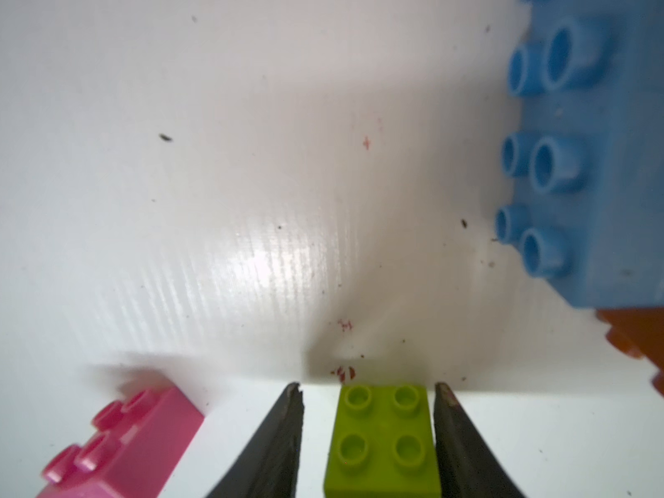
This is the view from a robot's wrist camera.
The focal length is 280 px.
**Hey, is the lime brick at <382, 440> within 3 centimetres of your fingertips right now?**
Yes

